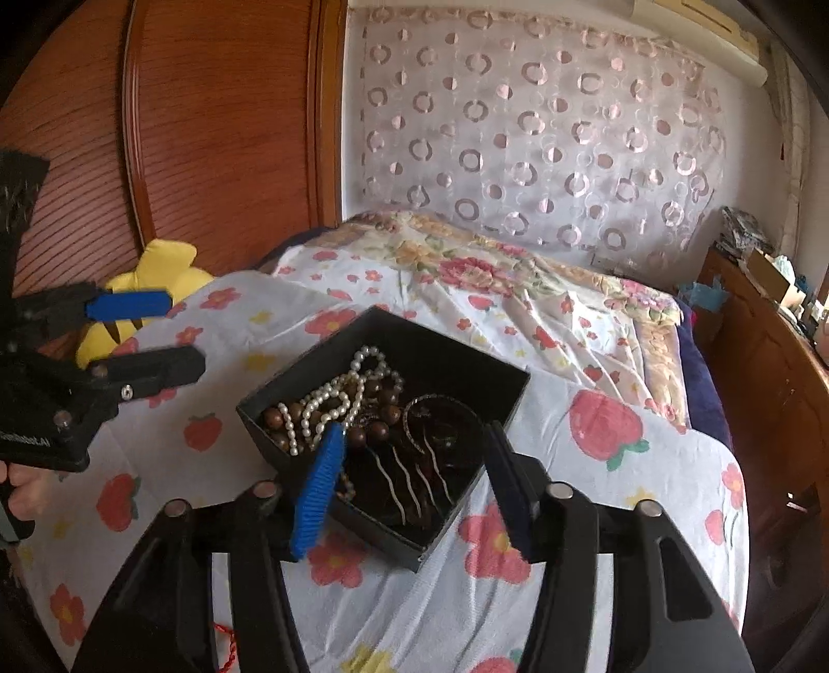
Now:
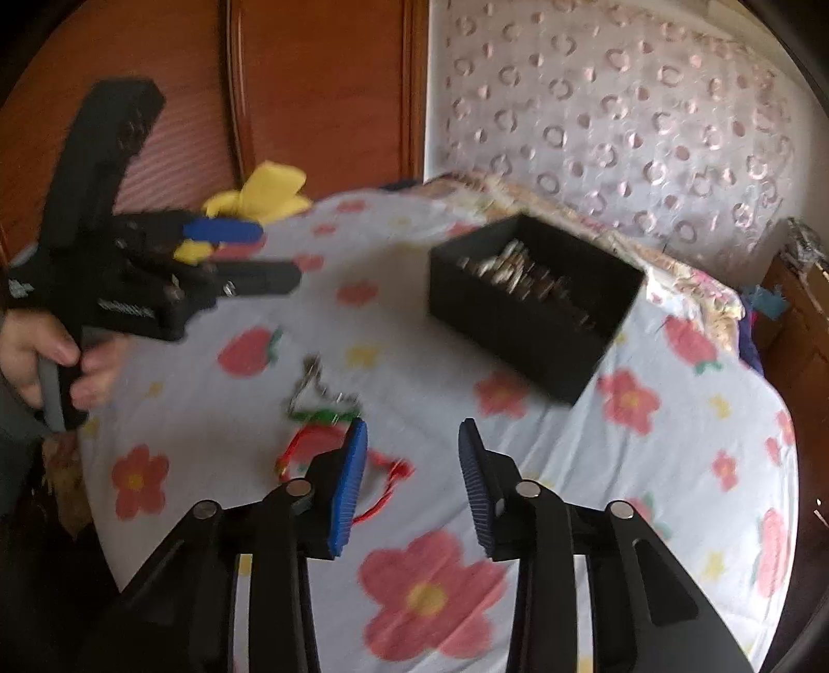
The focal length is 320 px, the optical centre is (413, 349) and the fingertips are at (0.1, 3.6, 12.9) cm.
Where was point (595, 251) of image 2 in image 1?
[472, 350]
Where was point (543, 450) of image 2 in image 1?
[382, 619]
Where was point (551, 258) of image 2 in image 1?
[420, 354]
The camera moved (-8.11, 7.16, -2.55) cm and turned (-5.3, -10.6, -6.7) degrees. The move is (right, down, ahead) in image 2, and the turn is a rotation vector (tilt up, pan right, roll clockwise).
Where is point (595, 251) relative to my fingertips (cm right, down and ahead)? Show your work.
Match in image 1: (472, 350)
Lens distortion: too large to triangulate
Estimated depth ~ 22.6 cm
Right of the camera ~ 15.2 cm
Down from the camera ~ -8.1 cm
Offset = (right, down, depth) - fingertips = (15.2, -8.1, 22.6) - (0.1, 3.6, 12.9) = (15.1, -11.7, 9.7) cm
Between the fingers? no
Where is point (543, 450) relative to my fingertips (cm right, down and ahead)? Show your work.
Match in image 1: (382, 619)
Lens distortion: too large to triangulate
Estimated depth ~ 16.2 cm
Right of the camera ~ 7.3 cm
Down from the camera ~ 5.7 cm
Offset = (right, down, depth) - fingertips = (7.3, 5.7, 16.2) - (0.1, 3.6, 12.9) = (7.2, 2.1, 3.3) cm
Between the fingers? no
